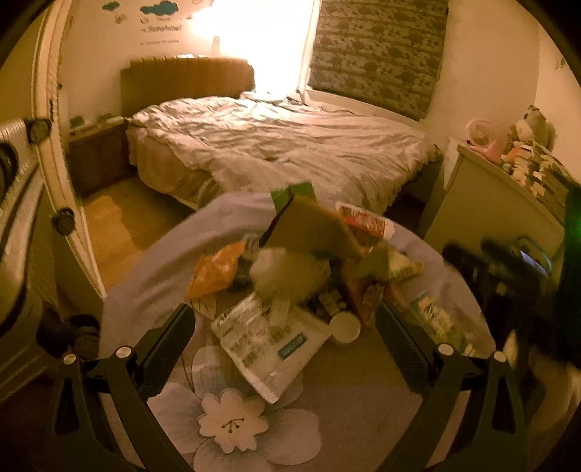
the point at (251, 114) z-depth: 1.76 m
distance between the point at (393, 120) and the point at (161, 69): 2.18 m
distant one of the point at (146, 136), the point at (217, 155): the point at (146, 136)
greater camera distance (the point at (393, 120), the point at (119, 151)): the point at (393, 120)
more distant: the point at (358, 193) or the point at (161, 69): the point at (161, 69)
